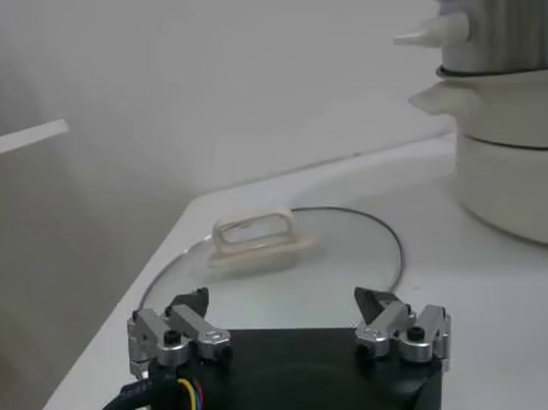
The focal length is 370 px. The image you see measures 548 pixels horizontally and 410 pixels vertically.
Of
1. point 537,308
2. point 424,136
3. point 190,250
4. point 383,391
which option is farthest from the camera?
point 424,136

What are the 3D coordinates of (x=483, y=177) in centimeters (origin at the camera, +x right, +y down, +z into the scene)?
(18.9, -2.4, 33.4)

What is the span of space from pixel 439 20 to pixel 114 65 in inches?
22.13

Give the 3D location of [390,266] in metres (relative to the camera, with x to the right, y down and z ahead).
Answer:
(0.109, 0.058, 0.346)

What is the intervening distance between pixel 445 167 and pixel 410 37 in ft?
0.874

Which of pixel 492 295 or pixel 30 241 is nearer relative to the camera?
pixel 492 295

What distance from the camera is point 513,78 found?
0.264m

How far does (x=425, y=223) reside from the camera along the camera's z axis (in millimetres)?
404

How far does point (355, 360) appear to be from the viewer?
0.144 m

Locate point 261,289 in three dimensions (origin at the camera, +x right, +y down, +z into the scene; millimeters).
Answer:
(-13, 85, 369)

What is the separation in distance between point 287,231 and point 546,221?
224mm

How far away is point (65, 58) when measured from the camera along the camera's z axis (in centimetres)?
65.6

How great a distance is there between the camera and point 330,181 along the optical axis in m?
0.614

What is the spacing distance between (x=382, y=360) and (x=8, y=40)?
814mm

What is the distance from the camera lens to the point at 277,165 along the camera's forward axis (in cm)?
71.5

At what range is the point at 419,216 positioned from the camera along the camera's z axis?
420mm

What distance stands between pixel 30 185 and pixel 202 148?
387mm

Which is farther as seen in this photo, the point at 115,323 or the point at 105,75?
the point at 105,75

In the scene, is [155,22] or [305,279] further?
[155,22]

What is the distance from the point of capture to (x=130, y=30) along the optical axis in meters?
0.633

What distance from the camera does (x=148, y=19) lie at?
2.052 ft

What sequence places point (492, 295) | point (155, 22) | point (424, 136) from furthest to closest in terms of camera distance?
point (424, 136)
point (155, 22)
point (492, 295)

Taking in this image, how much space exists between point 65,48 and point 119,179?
10.13 inches
